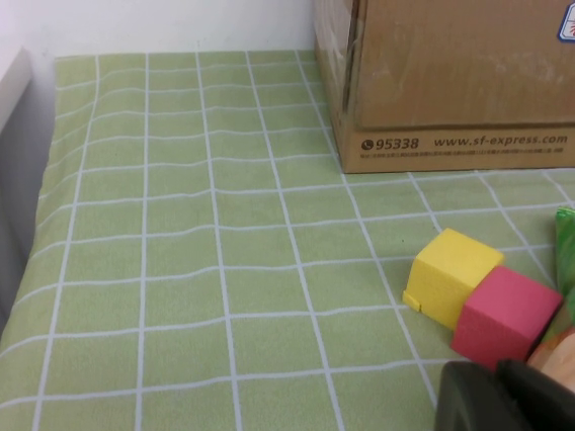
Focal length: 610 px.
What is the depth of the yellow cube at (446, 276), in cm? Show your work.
Actual span: about 5.0 cm
Endpoints: (421, 312), (473, 240)
Apparent span = sqrt((473 - 421)^2 + (312 - 240)^2) = 89 px
Depth = focal length * actual span / apparent span = 610 * 5.0 / 89 = 34.3 cm
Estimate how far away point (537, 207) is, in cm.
43.3
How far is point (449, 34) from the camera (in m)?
0.388
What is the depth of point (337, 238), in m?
0.410
